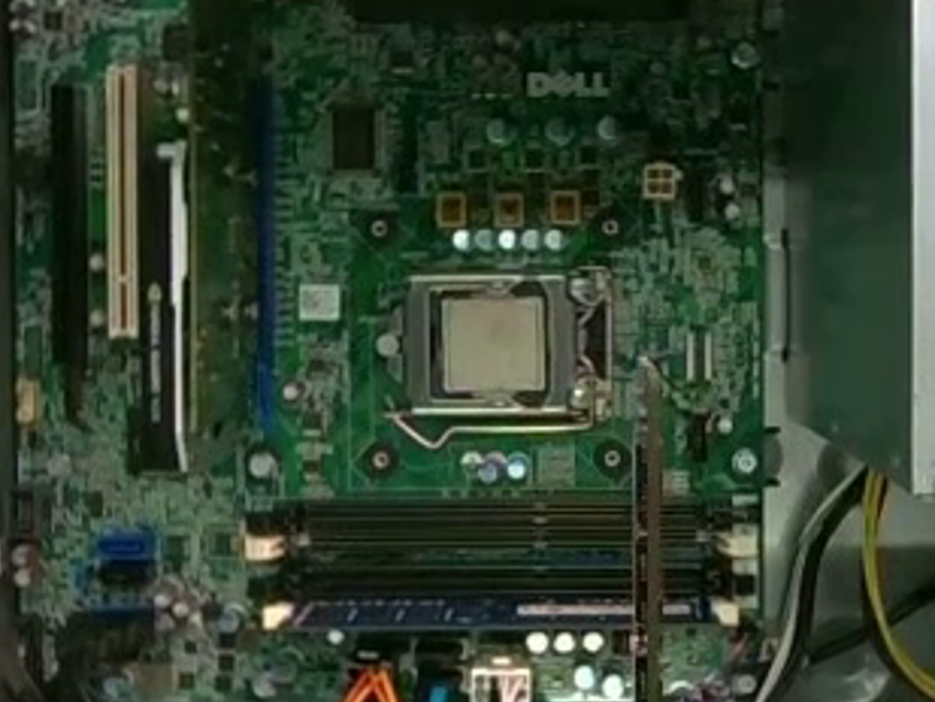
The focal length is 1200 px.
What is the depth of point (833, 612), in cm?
39.9
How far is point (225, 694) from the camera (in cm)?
39.1
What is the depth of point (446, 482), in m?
0.390
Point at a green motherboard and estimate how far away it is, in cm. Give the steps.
Pixel: (355, 279)
Endpoints: (19, 326), (760, 334)
Span in the image = √((760 − 19)² + (334 − 326)²) = 741 px
Physical span ≈ 24.1 cm
Distance from the camera = focal length × physical span / span in the image = 1200 × 24.1 / 741 = 39.0 cm
